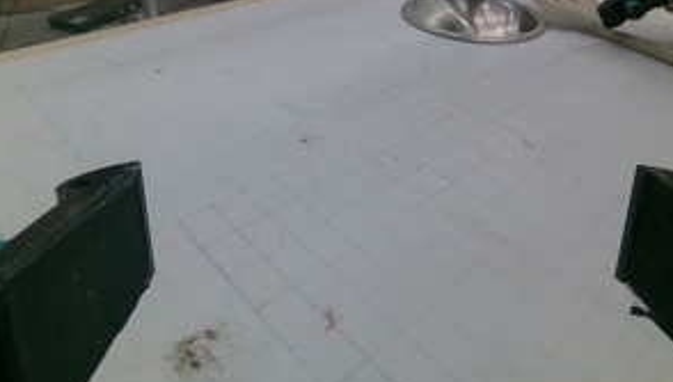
Operator: Between the surface at <518, 101> and the surface at <497, 58>, what's closest to the camera?
[A] the surface at <518, 101>
[B] the surface at <497, 58>
Robot: [A] the surface at <518, 101>
Operator: Need the farther of the surface at <10, 174> and the surface at <614, 314> from the camera.
[A] the surface at <614, 314>
[B] the surface at <10, 174>
Robot: [B] the surface at <10, 174>
Operator: closer one? the surface at <56, 266> / the surface at <653, 131>
[A] the surface at <56, 266>
[B] the surface at <653, 131>
Robot: [A] the surface at <56, 266>
Operator: How far into the scene is the surface at <440, 252>, counting from the camera?
[A] 9.8 in
[B] 17.9 in
Robot: [A] 9.8 in
